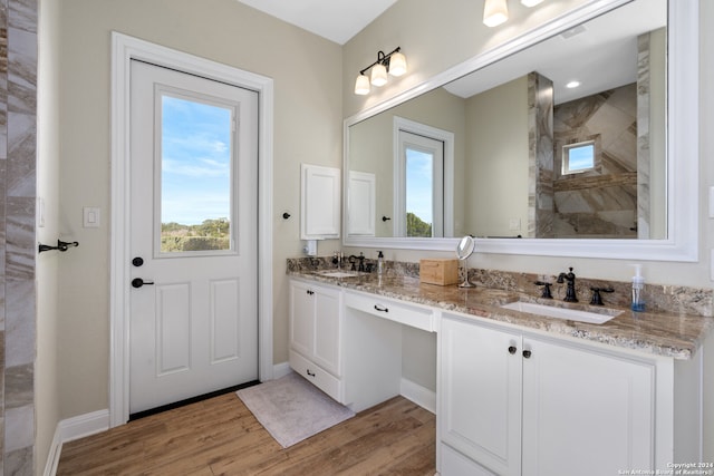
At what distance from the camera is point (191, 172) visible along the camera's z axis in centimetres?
241

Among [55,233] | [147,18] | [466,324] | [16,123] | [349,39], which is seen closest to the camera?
[16,123]

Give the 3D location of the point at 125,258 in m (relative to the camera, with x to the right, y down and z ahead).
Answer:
(-1.42, 0.12, 2.08)

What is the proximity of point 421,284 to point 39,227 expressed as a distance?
1821mm

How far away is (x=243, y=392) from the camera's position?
2.46 meters

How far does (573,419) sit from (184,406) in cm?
226

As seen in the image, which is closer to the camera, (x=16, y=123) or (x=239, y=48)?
(x=16, y=123)

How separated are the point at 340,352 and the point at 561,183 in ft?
5.08

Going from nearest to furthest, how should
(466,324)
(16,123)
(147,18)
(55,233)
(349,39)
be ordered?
(16,123)
(466,324)
(55,233)
(147,18)
(349,39)

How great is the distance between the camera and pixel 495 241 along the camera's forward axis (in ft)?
6.19

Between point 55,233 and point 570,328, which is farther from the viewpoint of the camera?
point 55,233

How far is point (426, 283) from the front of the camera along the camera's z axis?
2059 mm

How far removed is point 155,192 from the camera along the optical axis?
226 cm

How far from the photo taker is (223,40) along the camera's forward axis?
2.46 m

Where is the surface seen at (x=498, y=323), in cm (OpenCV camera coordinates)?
(55, 33, 132)

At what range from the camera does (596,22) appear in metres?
1.49

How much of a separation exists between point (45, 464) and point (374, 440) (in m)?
1.54

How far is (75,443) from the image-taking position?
188 centimetres

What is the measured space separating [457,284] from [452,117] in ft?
3.42

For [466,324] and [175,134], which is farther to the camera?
[175,134]

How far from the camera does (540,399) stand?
1195 mm

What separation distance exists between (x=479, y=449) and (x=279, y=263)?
6.10ft

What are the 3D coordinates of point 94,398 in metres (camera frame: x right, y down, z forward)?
(-1.54, 0.94, 1.99)
